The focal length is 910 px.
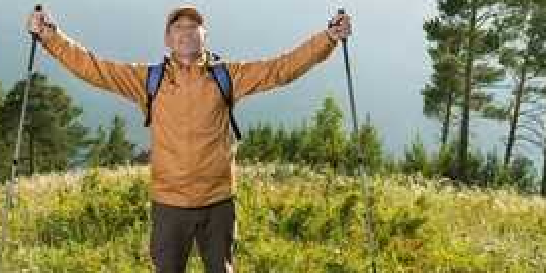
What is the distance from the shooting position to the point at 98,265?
891cm

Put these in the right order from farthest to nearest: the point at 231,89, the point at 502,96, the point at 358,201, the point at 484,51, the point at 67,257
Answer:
the point at 502,96, the point at 484,51, the point at 358,201, the point at 67,257, the point at 231,89

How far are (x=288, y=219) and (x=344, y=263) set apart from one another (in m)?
2.28

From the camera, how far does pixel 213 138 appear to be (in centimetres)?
690

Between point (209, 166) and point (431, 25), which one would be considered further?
point (431, 25)

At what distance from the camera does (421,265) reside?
8593 millimetres

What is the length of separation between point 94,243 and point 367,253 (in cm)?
329

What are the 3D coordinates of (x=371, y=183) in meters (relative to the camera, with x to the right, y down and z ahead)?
(1.66, 0.79, 15.43)

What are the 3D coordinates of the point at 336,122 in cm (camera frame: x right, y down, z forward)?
(213, -47, 3044)

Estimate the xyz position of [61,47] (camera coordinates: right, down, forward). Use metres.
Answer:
(-1.63, -0.70, 7.24)

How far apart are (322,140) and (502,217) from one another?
15980mm

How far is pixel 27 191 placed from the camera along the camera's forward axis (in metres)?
15.3

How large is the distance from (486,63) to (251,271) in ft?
115

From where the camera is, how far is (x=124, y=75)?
7.07m

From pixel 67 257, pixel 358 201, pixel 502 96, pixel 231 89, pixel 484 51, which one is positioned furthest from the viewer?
pixel 502 96

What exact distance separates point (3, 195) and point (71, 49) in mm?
8019

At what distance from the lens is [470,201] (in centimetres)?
1480

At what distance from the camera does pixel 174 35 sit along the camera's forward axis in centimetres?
683

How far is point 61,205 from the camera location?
12328 millimetres

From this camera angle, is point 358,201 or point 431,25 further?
point 431,25

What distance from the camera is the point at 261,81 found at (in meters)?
6.92

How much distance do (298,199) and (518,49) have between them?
3346cm

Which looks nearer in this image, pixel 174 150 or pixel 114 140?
pixel 174 150
